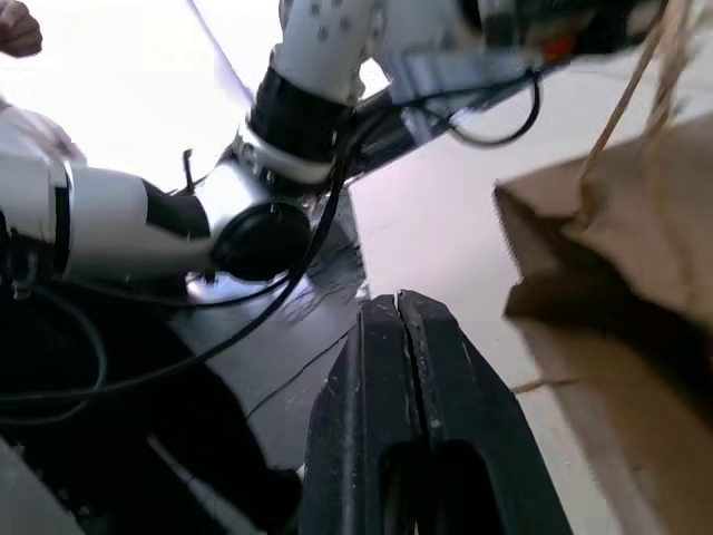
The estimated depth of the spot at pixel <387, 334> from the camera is 0.074 m.
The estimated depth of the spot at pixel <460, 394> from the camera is 0.063 m.
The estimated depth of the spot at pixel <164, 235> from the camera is 0.262 m.
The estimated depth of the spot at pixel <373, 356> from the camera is 0.069 m.
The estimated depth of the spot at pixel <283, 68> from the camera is 0.245 m.
